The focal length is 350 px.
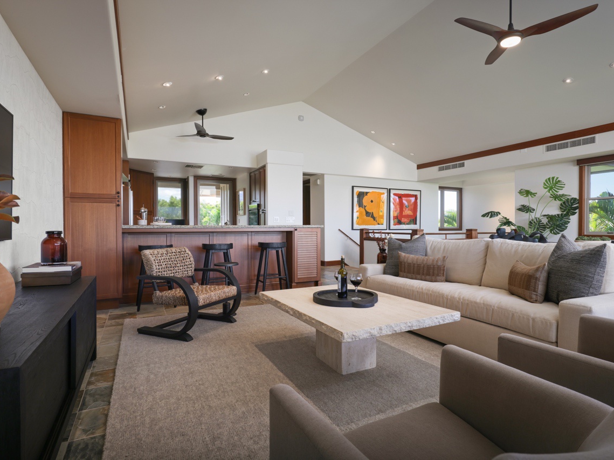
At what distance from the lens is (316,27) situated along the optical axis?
4271 millimetres

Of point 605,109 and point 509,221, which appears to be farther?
point 509,221

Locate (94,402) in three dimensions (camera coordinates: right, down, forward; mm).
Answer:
(-1189, 965, 1967)

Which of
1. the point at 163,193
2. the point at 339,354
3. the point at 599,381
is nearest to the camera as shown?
the point at 599,381

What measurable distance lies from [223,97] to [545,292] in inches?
209

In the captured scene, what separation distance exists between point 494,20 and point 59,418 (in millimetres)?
5838

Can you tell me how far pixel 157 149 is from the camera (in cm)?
669

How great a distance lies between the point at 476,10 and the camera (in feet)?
14.5

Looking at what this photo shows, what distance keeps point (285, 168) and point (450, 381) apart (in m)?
6.34

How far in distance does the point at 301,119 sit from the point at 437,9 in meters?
4.02

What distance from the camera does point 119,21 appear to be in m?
3.07

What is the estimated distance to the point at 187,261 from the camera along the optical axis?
3.70m

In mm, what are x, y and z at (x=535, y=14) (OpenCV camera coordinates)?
(2820, -2663, 4257)

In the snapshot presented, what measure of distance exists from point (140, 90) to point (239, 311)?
3125 millimetres

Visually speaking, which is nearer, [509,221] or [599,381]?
[599,381]

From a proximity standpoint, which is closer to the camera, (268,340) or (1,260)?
(1,260)

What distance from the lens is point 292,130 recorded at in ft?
26.1

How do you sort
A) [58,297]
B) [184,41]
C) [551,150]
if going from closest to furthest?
[58,297], [184,41], [551,150]

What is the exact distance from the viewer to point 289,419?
849mm

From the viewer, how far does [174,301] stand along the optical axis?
120 inches

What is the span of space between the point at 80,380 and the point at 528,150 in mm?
8200

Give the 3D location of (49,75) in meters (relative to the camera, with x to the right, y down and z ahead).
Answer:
(-2.18, -1.31, 2.99)

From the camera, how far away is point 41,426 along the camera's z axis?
1.26 metres
